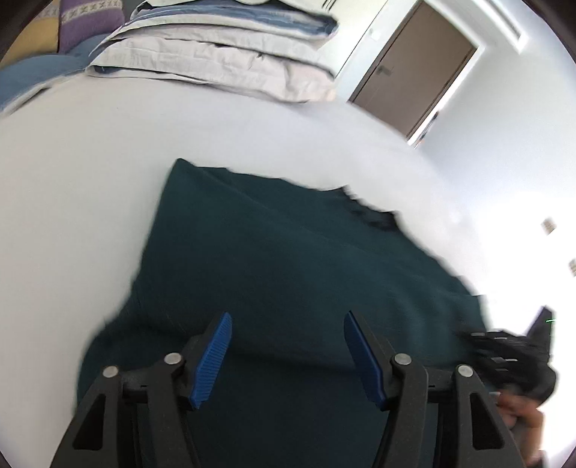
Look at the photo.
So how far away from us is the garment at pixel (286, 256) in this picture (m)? 0.185m
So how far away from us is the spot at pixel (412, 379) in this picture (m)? 0.058m
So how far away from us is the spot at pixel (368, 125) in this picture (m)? 0.799m
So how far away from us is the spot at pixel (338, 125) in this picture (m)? 0.590m
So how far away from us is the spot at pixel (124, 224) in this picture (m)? 0.152m
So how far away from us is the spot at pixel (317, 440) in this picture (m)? 0.099m
